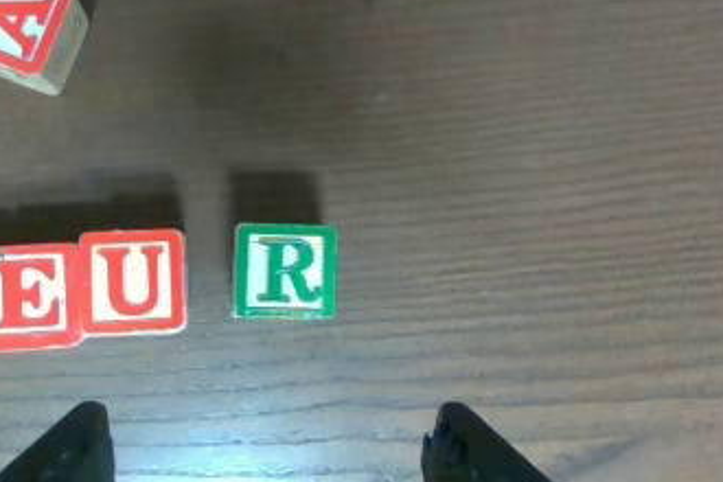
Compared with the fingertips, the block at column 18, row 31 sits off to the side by 7.2 cm left.
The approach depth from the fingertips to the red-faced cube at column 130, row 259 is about 10.8 cm.
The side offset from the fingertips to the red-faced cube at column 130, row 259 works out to 3.9 cm left.
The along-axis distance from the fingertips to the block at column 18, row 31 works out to 14.0 cm.
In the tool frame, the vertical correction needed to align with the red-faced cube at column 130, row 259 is 3.7 cm down.
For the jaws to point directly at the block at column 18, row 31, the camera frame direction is up.
